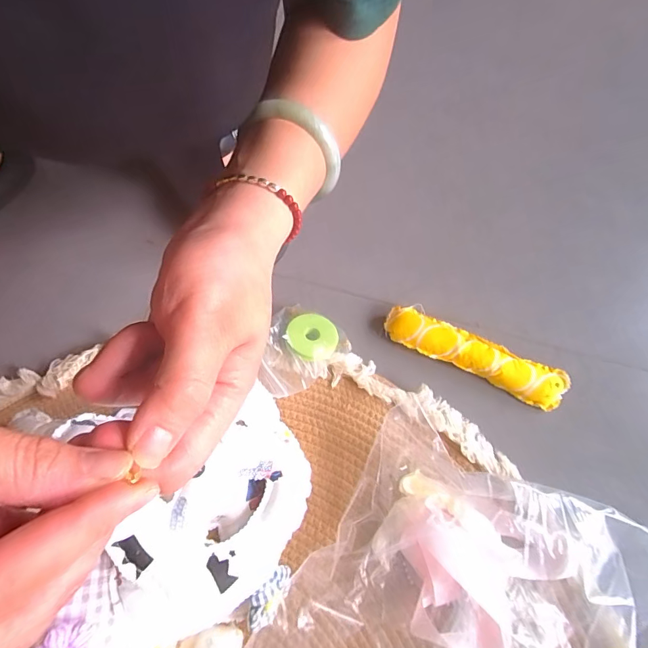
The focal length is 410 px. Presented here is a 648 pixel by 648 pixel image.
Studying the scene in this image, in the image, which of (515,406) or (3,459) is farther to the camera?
(515,406)

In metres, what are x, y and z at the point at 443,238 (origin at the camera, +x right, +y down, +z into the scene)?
(0.161, -0.115, 0.558)

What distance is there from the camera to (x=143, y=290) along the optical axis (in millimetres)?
502

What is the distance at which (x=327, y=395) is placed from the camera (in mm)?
448

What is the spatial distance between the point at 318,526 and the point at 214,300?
32.1 cm

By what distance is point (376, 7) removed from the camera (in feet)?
0.884

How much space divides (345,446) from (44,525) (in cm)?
33.9

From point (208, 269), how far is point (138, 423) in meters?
0.065

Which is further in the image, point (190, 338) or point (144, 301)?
point (144, 301)

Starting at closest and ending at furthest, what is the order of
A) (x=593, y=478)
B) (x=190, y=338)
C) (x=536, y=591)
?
1. (x=190, y=338)
2. (x=536, y=591)
3. (x=593, y=478)

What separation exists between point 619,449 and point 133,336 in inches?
19.61

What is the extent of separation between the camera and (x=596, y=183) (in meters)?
0.596

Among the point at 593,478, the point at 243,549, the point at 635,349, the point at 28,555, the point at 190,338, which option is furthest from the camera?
the point at 635,349

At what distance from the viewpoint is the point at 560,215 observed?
0.583 m

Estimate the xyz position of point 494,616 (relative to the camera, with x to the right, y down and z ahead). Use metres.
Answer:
(0.141, 0.242, 0.342)

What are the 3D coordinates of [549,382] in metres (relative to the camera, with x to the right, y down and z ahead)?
(0.238, 0.062, 0.436)

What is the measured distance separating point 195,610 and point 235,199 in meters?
0.324

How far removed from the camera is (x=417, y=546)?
0.381 metres

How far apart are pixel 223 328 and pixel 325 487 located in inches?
12.03

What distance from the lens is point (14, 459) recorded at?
4.90 inches

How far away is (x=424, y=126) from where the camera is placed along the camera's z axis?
2.020 ft

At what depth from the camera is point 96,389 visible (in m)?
0.171
